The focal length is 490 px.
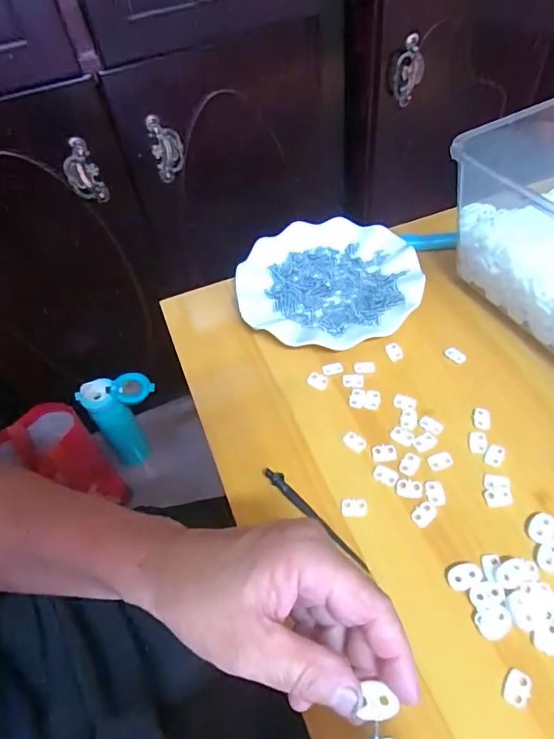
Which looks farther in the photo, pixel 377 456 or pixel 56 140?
pixel 56 140

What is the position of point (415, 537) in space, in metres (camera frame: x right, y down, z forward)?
(0.099, 0.120, 0.347)

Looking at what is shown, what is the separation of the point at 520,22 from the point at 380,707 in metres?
0.864

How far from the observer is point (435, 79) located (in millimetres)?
711

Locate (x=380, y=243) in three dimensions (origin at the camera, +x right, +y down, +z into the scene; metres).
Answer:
(0.113, -0.138, 0.531)

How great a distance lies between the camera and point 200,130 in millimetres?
672

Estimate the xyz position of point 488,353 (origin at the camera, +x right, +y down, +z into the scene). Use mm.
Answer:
(196, -15, 449)

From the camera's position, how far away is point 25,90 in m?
0.573

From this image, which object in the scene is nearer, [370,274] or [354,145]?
[370,274]

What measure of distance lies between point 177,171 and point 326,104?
9.13 inches

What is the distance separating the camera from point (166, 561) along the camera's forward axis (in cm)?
24.8

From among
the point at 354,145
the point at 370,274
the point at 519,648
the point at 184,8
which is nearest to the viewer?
the point at 519,648

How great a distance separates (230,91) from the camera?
2.155 ft

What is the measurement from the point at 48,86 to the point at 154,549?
1.834ft

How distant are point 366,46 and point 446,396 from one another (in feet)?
1.723

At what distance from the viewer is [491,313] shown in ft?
1.562

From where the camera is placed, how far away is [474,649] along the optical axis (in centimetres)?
30.1

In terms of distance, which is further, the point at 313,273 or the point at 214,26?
the point at 214,26

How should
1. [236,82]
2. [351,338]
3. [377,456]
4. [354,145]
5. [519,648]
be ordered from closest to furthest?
[519,648]
[377,456]
[351,338]
[236,82]
[354,145]

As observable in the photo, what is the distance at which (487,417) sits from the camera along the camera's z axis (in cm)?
40.0

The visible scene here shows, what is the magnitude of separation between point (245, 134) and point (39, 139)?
26.3 centimetres

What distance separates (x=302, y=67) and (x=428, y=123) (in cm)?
22.2

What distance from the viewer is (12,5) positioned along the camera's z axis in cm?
51.4
